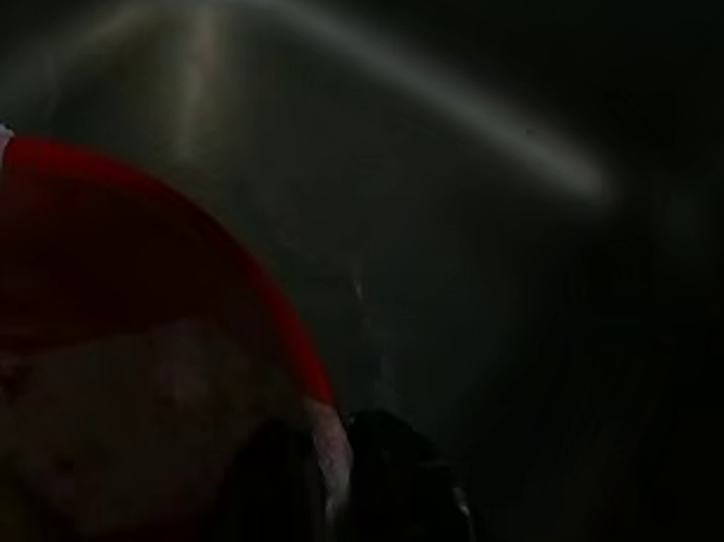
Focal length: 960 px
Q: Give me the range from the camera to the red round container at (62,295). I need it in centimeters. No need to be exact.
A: 14
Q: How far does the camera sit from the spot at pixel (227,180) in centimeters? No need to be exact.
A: 41
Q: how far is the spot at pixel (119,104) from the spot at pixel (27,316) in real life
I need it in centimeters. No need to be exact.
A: 28
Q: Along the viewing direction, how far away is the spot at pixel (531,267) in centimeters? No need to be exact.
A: 41
